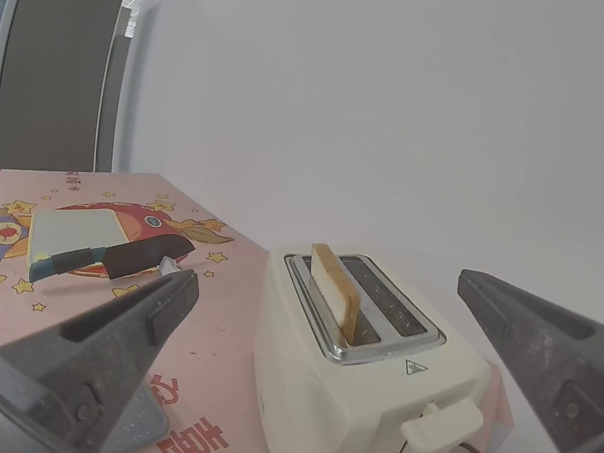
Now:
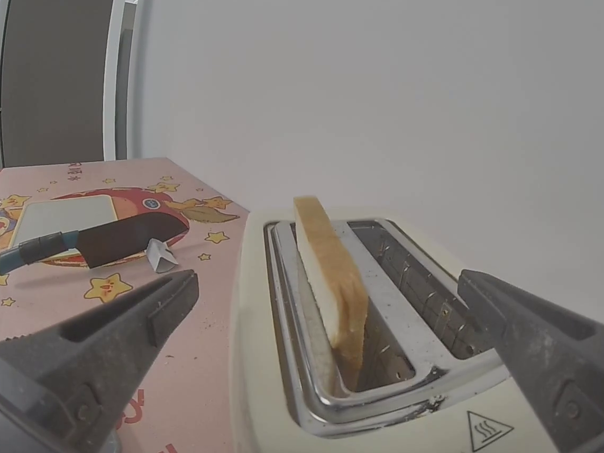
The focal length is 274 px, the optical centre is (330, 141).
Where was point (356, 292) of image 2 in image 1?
[355, 298]
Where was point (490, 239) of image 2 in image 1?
[441, 272]
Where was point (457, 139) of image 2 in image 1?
[421, 195]
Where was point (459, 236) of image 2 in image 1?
[418, 268]
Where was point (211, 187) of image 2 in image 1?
[205, 209]
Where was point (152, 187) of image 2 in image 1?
[150, 205]
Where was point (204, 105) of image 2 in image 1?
[204, 133]
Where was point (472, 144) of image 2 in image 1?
[432, 199]
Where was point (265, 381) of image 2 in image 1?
[309, 343]
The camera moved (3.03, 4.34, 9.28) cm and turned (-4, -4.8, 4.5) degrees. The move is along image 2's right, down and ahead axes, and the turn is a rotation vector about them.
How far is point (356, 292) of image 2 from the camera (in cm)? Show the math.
Match in image 1: (355, 298)
Lens distortion: too large to triangulate
Depth ≈ 8.0 cm
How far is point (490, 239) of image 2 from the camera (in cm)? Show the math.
Match in image 1: (441, 272)
Lens distortion: too large to triangulate
Depth ≈ 27.4 cm
